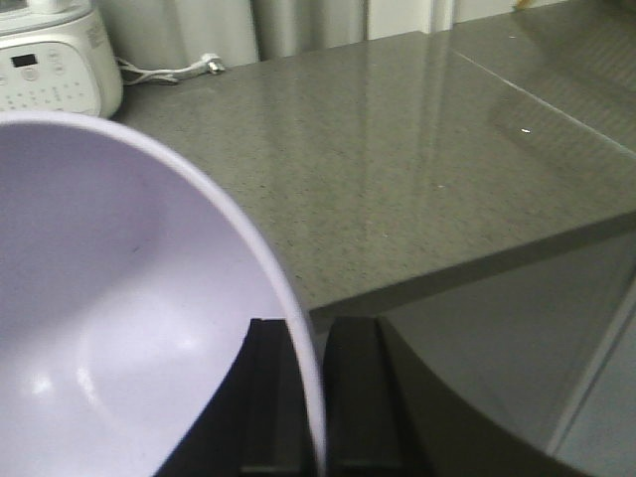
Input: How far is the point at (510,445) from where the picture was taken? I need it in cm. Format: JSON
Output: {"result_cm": 6.9}
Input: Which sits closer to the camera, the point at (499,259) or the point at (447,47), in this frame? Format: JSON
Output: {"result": "point at (499,259)"}
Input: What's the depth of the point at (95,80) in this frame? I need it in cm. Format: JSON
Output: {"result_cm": 71.4}
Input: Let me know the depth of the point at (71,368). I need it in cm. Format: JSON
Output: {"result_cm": 15.5}
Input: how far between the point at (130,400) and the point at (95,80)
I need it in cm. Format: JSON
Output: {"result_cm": 67.1}
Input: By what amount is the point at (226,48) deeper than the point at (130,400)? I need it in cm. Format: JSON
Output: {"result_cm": 77.4}
